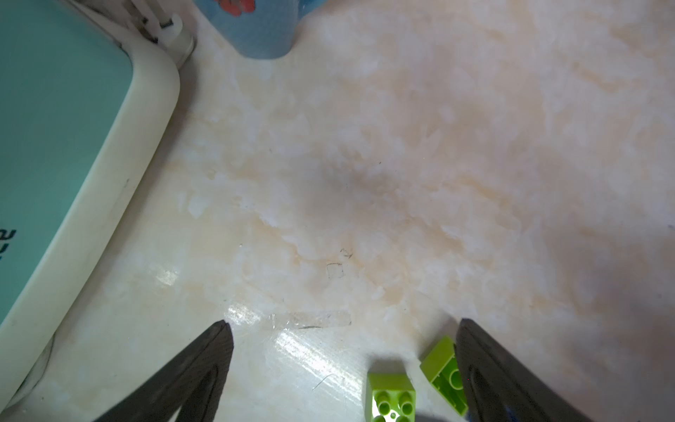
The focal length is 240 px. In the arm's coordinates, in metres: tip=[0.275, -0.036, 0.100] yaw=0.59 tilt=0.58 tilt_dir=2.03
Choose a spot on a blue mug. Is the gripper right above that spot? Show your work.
Blue mug: pixel (261, 29)
Going straight down, the gripper lands at: (330, 284)
Gap right in the image ~ -0.047 m
Gap up in the image ~ 0.159 m
Image right, in the arm's axes = (cos(yaw), sin(yaw)) = (cos(0.59), sin(0.59)) = (0.831, 0.556)
Image up, in the arm's axes = (-sin(yaw), cos(yaw)) = (-0.556, 0.831)
Move = gap right * image right + gap up * image up = -0.047 * (0.831, 0.556) + 0.159 * (-0.556, 0.831) = (-0.127, 0.106) m
Goal = tip + move = (0.275, -0.036) + (-0.127, 0.106) = (0.148, 0.070) m
Length of the move = sqrt((-0.127)**2 + 0.106**2) = 0.165 m
Lined up (within 0.02 m)? 0.165 >= 0.02, so no
